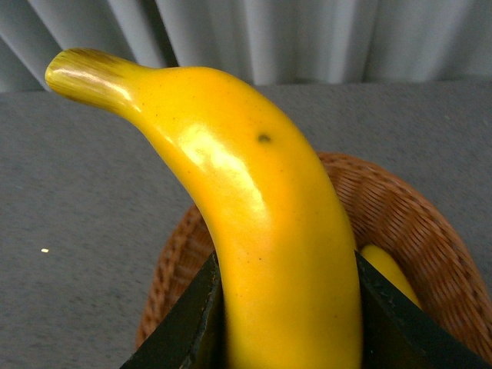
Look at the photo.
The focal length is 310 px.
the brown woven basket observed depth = 282 millimetres.
